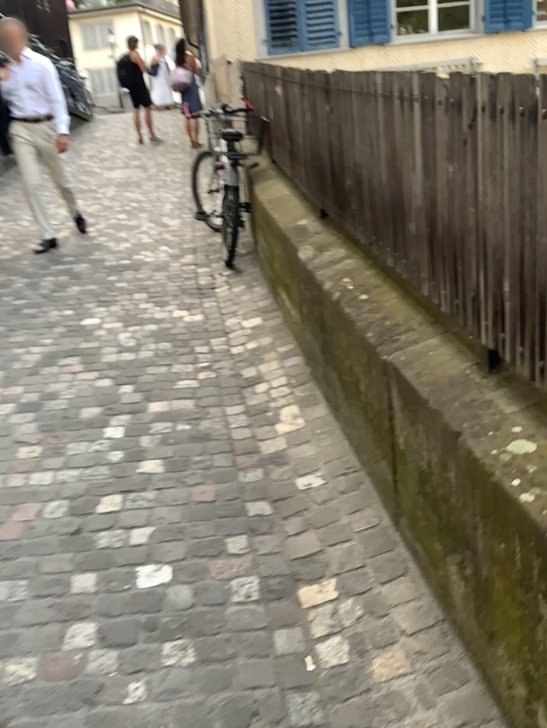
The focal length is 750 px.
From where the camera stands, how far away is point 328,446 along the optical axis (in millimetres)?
2723

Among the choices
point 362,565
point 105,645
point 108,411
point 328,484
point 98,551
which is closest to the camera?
point 105,645

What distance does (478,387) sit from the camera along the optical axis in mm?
1721

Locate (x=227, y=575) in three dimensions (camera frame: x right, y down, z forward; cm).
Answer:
(-13, 61, 218)

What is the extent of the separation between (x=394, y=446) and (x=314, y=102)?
1.67 meters

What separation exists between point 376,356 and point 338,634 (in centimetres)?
73

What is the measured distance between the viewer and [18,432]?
3023 mm

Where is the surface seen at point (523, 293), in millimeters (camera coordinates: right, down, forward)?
(483, -136, 1458)

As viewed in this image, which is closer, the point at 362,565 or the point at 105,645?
the point at 105,645

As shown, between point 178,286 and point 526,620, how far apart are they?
11.9 feet

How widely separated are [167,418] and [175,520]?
2.36ft

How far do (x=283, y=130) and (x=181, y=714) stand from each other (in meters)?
3.23

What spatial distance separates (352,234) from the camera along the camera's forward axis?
2844 mm

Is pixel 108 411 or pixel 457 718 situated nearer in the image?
pixel 457 718

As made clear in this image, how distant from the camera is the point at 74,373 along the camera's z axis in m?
3.56

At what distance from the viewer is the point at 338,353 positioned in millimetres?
2459

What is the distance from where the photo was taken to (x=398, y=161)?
6.79ft

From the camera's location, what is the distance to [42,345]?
3.92 metres

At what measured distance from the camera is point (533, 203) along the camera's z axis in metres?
1.36

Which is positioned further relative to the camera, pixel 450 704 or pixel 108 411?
pixel 108 411

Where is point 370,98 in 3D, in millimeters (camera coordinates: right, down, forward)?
(293, -805, 2253)

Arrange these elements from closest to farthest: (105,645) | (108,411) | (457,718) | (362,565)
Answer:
(457,718) < (105,645) < (362,565) < (108,411)

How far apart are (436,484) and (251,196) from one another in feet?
10.2
